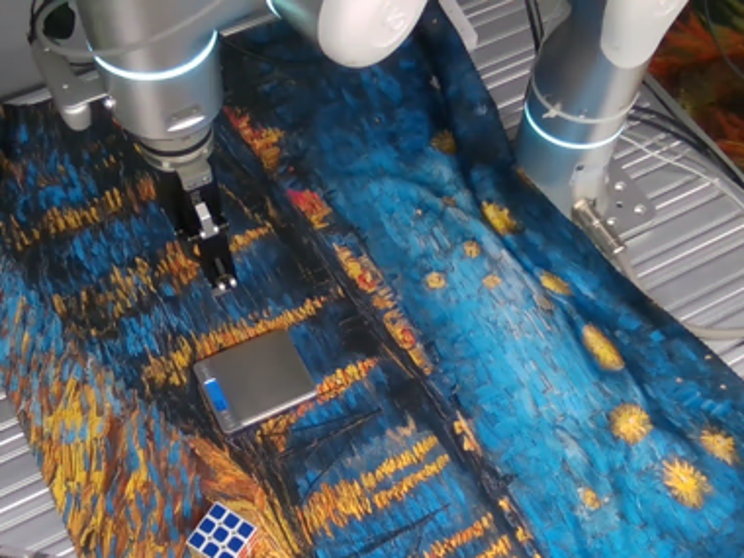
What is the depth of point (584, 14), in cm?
93.6
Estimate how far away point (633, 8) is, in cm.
88.8
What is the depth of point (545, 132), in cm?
108.8
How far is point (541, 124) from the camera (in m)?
1.086
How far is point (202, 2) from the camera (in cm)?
65.9
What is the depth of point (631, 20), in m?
0.902
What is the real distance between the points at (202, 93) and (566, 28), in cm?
45.6
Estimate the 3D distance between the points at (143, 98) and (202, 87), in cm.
4.8
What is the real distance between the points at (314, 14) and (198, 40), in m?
0.103
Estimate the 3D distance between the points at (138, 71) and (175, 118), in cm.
5.7
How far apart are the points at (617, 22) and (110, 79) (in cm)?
51.2
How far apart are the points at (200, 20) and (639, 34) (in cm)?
49.1
